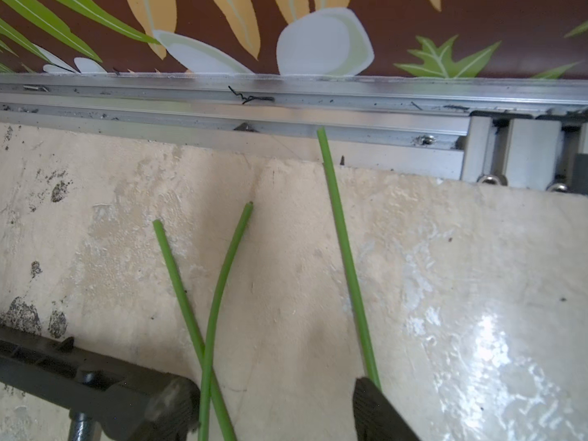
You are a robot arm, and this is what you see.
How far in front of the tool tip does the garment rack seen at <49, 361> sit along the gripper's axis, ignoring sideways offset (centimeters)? Around 5.8 cm
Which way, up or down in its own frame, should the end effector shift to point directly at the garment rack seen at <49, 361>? Down
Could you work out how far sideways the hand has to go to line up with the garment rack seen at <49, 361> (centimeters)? 13.9 cm left
